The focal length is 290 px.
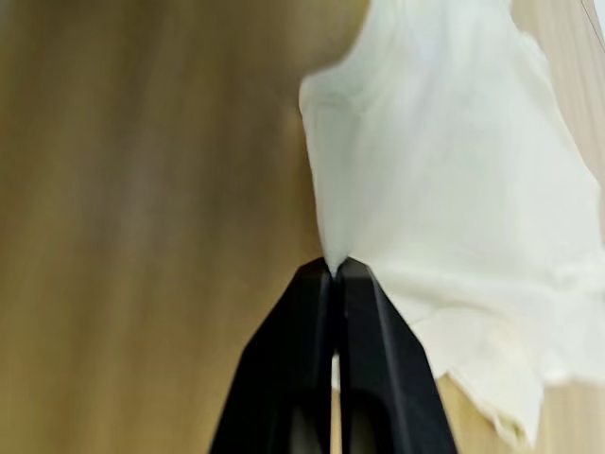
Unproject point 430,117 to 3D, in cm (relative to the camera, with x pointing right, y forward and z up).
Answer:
(8.8, 20.6, 8.8)

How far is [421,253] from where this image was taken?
182 millimetres

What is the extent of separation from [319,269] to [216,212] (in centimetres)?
6.6

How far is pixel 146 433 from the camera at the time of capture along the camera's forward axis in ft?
0.348

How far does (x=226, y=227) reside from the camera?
0.127 metres

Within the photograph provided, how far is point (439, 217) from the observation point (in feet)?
0.644

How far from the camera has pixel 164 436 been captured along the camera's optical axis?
0.356 ft

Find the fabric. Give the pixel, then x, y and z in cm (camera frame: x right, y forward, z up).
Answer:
(454, 189), at (10.7, 20.8, 3.7)

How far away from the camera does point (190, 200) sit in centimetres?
12.2

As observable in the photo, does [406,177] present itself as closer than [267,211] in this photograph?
No

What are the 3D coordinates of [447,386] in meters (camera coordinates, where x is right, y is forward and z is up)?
(0.090, 0.184, -0.093)

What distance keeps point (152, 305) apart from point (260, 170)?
0.243 ft

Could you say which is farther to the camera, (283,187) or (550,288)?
(550,288)

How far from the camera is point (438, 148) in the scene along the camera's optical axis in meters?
0.207

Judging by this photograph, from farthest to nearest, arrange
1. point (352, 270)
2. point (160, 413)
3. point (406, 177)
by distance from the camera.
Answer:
point (406, 177), point (160, 413), point (352, 270)

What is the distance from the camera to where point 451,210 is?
20.3cm

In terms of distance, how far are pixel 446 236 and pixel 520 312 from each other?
0.091m

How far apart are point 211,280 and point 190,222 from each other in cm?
2.6
